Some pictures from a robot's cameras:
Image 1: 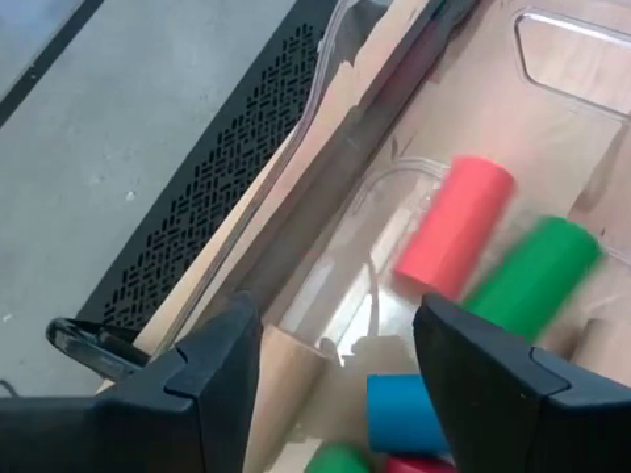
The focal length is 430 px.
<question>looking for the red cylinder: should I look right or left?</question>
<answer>Right</answer>
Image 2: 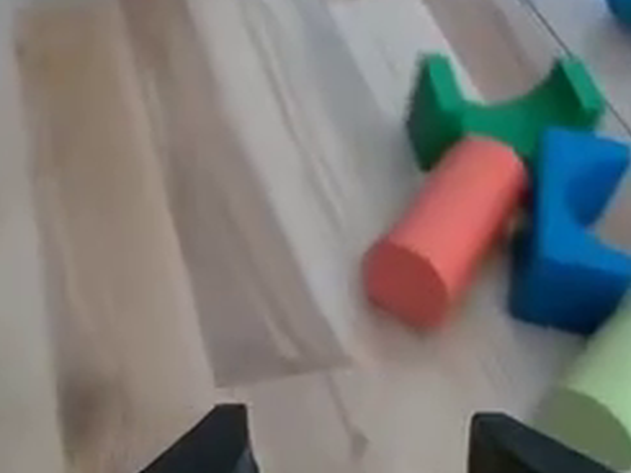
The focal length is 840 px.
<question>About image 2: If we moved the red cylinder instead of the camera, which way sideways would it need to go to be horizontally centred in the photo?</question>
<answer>Left</answer>
